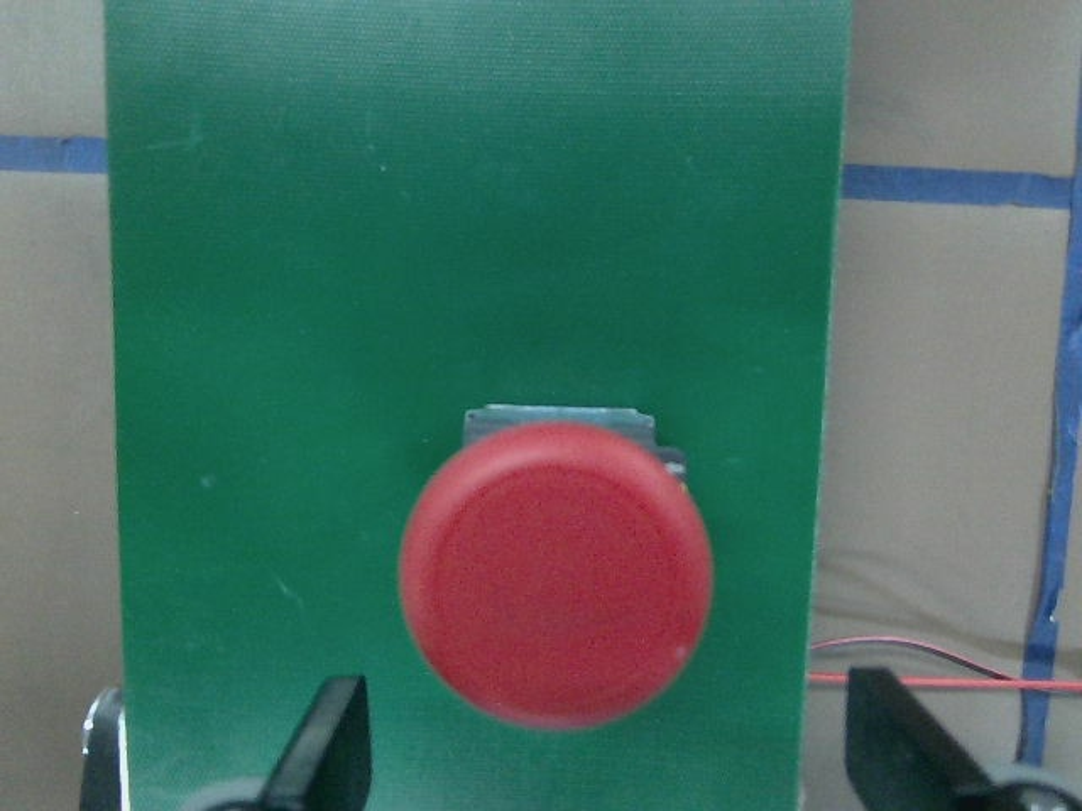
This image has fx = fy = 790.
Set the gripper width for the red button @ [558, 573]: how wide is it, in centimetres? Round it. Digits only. 5
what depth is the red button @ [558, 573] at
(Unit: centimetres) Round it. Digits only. 13
